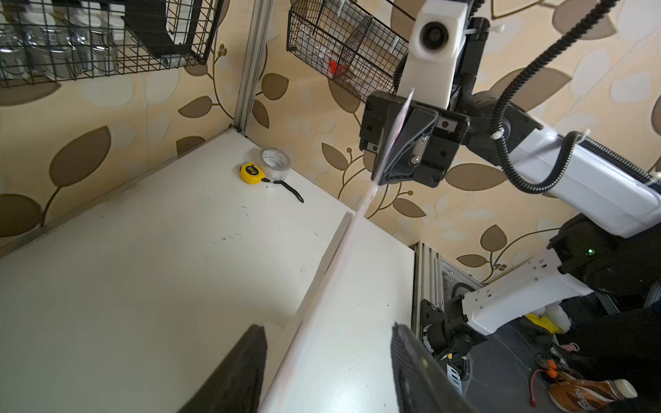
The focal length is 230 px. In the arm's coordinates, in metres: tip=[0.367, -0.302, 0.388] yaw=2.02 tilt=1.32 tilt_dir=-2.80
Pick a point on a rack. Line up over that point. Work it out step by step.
Rack: at (63, 39)
Going straight down, the gripper lands: below the image
Gap right in the image ≈ -0.211 m
Gap up in the image ≈ 0.168 m
Image right, in the arm's axes = (cos(yaw), sin(yaw)) = (cos(2.02), sin(2.02)) = (-0.434, 0.901)
Image up, in the arm's axes = (-sin(yaw), cos(yaw)) = (-0.901, -0.434)
Move = gap right · image right + gap up · image up = -0.211 · (-0.434, 0.901) + 0.168 · (-0.901, -0.434) = (-0.060, -0.263) m
Target = tip + move = (0.367, -0.302) + (-0.060, -0.263) = (0.307, -0.565) m
Distance to move = √((-0.060)² + (-0.263)²) = 0.270 m
Lined up to begin with (within 0.02 m)? 0.270 ≥ 0.02, so no
